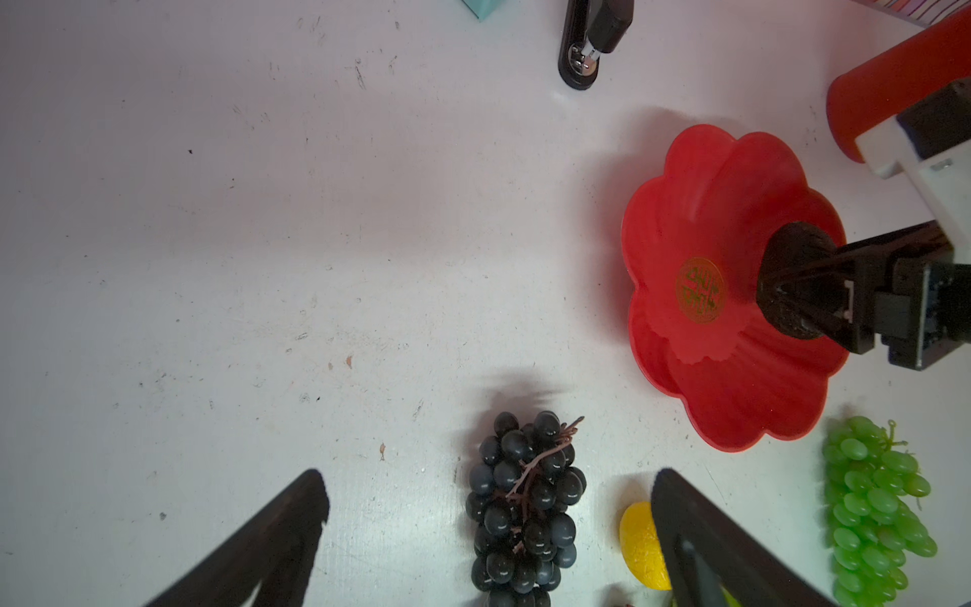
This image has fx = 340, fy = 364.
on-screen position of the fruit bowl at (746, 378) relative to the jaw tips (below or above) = Above
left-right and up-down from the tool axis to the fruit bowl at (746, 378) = Right: 247mm, down: 118mm
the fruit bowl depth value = 320mm
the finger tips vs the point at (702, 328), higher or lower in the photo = Lower
